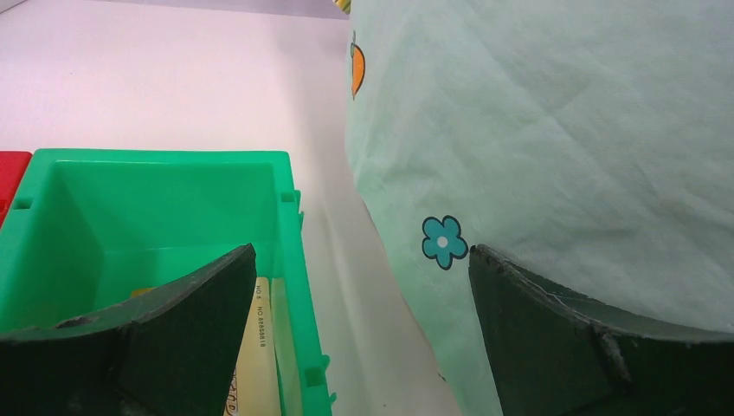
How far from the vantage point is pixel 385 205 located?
0.653 feet

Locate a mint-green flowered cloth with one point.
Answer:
[563, 130]

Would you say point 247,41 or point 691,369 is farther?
point 247,41

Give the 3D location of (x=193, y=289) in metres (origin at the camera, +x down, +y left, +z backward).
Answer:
(0.021, 0.044, -0.096)

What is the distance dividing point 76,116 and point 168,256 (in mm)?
169

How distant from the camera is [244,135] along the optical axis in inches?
13.16

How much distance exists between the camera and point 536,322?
9.1 centimetres

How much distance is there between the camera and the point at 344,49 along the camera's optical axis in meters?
0.480

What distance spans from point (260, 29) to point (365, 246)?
1.123ft

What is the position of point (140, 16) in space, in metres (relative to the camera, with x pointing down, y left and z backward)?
(-0.222, 0.259, -0.428)

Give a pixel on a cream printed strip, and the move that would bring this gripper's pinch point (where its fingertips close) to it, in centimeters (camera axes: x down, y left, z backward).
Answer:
(257, 347), offset (6.1, 5.9, -6.0)

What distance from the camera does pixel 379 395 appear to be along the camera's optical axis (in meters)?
0.215

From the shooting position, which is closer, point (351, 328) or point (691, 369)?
point (691, 369)

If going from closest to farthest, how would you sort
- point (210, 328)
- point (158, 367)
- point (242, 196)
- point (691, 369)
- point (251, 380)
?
point (691, 369) < point (158, 367) < point (210, 328) < point (251, 380) < point (242, 196)

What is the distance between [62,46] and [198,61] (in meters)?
0.122

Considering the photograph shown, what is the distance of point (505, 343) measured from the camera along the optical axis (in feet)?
0.361

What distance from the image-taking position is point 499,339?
4.48 inches

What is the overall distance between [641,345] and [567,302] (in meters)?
0.031

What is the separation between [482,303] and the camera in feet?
0.428
